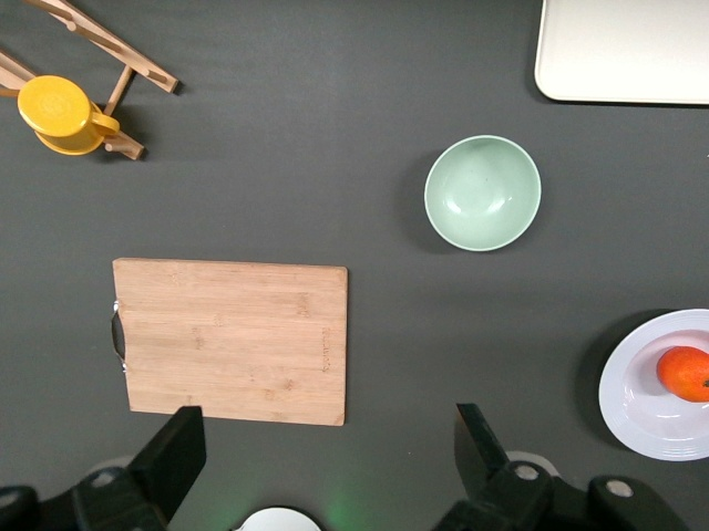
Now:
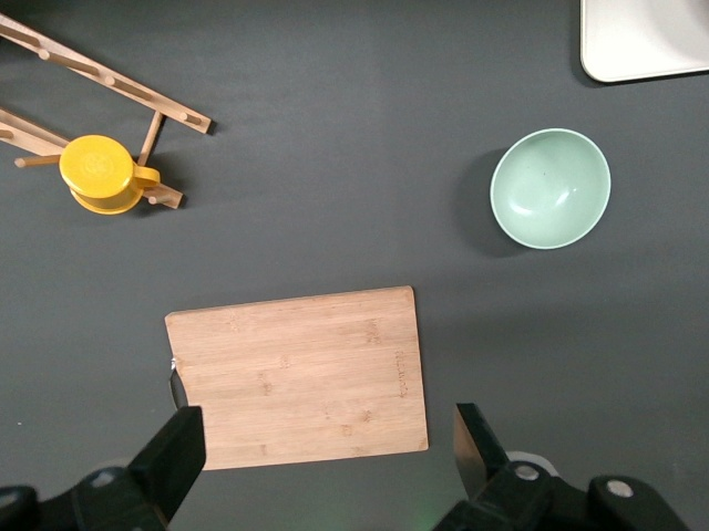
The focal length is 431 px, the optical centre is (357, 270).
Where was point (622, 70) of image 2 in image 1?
[572, 90]
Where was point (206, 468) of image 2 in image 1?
[135, 409]
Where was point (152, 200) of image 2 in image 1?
[108, 147]
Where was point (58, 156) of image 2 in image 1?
[18, 91]
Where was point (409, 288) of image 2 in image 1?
[343, 269]
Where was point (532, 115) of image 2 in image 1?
[481, 121]
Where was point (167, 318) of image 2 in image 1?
[115, 262]
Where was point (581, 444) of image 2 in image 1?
hidden
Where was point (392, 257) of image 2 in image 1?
[332, 237]
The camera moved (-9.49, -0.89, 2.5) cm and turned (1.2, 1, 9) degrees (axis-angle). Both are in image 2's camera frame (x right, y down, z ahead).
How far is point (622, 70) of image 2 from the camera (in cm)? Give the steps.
In image 1: (572, 90)
Lens distortion: small
Without the rotation = (572, 90) rotated by (-1.2, -1, -9) degrees = (531, 72)
Shift in x = 531 − 622 = -91 px
Pixels from centre = 531 − 357 = 174 px
Depth = (focal length × move right − pixels from centre × move ahead) / shift = (431 × (-9.49) − 174 × 2.5) / (-91) = (-4090.19 − 435) / (-91) = -4525.19 / (-91) = 49.7 cm
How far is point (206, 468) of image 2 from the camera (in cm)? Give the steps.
In image 1: (135, 409)
Lens distortion: small
Without the rotation = (135, 409) rotated by (-1.2, -1, -9) degrees = (149, 455)
Shift in x = 149 − 206 = -57 px
Pixels from centre = 149 − 357 = -208 px
Depth = (focal length × move right − pixels from centre × move ahead) / shift = (431 × (-9.49) − (-208) × 2.5) / (-57) = (-4090.19 − (-520)) / (-57) = -3570.19 / (-57) = 62.6 cm
